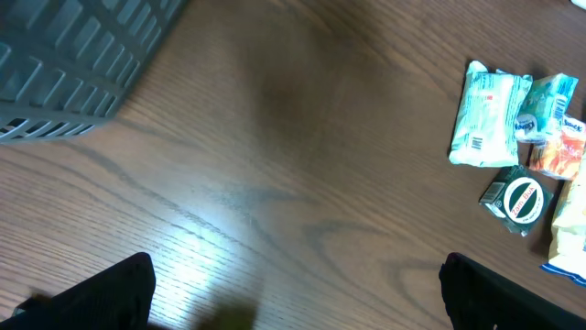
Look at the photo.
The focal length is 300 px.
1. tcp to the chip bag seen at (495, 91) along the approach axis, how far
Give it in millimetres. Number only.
271
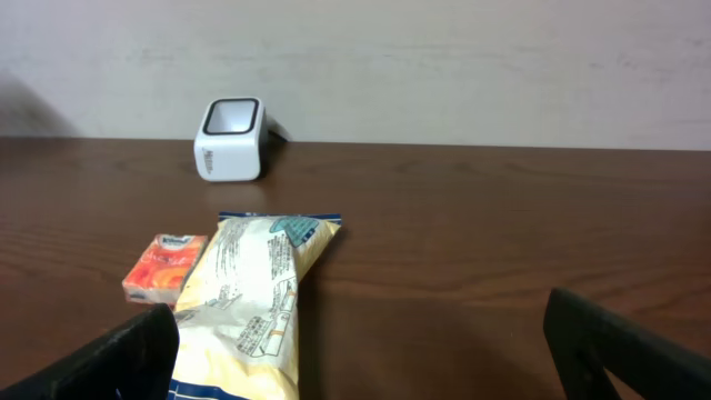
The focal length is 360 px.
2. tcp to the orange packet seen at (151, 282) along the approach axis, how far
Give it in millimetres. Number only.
170
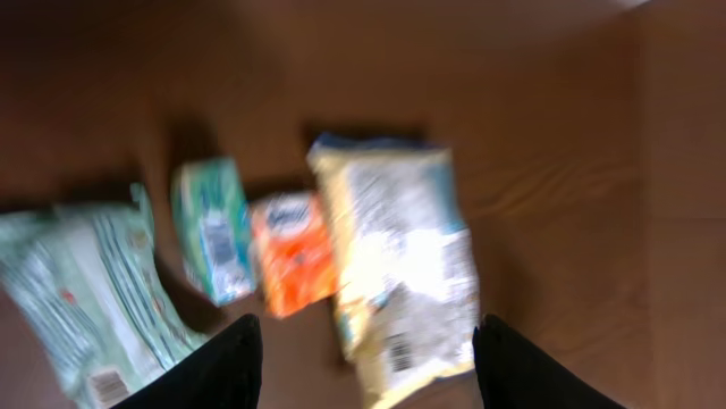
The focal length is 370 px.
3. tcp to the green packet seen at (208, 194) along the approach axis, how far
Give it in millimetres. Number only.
105
